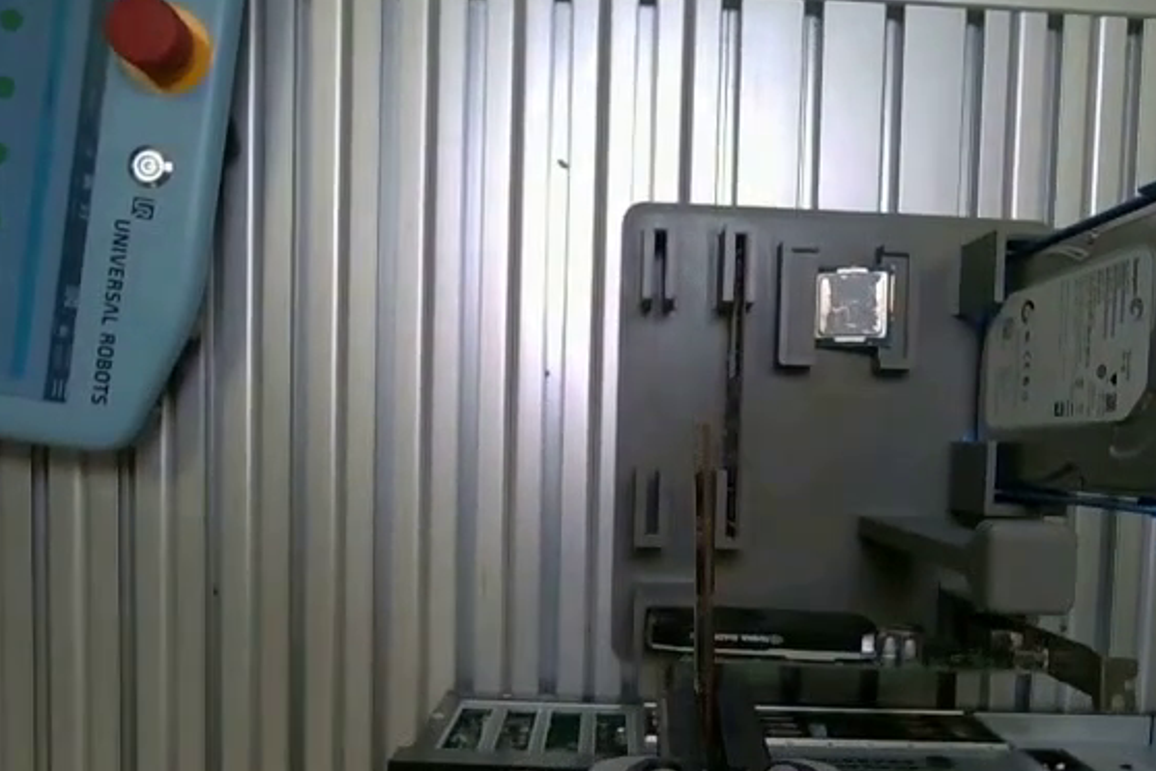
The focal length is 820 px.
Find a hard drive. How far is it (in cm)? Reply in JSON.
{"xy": [1101, 359], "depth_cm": 29.3}
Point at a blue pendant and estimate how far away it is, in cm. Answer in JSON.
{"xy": [85, 214], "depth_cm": 34.7}
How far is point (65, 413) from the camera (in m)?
0.35
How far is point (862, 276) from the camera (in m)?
0.37
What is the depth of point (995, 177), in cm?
39.1
